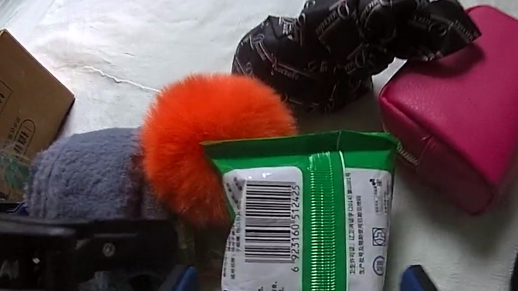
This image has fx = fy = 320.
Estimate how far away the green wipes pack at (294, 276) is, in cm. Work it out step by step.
Real size ≈ 5.4 cm
Edges: (221, 279), (385, 274)
Apparent size = √((385 − 221)² + (279 − 274)²) = 164 px
Depth = focal length × real size ÷ apparent size = 320 × 5.4 ÷ 164 = 10.5 cm
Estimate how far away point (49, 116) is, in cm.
20.1
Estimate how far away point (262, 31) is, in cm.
14.4
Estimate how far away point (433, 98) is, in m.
0.113
